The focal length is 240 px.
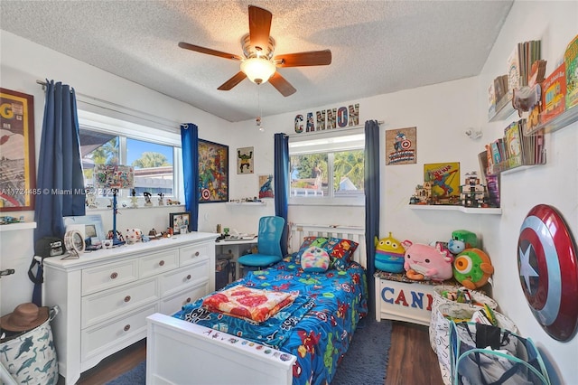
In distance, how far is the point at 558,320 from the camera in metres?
0.92

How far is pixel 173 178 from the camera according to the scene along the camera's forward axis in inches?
124

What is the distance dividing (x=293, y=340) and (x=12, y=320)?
1886 millimetres

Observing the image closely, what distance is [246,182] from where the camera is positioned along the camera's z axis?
12.4 feet

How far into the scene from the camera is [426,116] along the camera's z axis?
2.65m

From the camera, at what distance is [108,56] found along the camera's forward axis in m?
2.05

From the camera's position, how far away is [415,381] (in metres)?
1.72

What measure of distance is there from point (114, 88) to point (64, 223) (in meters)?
1.34

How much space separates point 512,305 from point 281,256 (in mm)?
2207

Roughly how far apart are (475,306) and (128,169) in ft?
10.5

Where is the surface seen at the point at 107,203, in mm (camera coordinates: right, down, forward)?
(-1800, 112, 2387)

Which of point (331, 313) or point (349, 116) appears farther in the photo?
point (349, 116)

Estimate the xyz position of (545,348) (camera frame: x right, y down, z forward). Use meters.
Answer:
(1.15, 0.70, 1.08)

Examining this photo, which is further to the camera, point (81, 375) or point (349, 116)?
point (349, 116)

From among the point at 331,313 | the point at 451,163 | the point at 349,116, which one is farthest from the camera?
the point at 349,116

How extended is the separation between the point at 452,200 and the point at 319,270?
1536 mm

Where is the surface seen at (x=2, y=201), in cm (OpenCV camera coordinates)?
(-205, 6, 171)

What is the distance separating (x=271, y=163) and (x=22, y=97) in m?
2.50

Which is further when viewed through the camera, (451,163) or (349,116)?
(349,116)

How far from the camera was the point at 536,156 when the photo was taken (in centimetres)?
112

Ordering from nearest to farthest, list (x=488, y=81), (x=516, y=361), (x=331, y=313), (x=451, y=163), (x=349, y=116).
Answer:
(x=516, y=361), (x=331, y=313), (x=488, y=81), (x=451, y=163), (x=349, y=116)

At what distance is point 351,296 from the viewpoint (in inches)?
85.3

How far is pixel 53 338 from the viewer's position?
68.5 inches
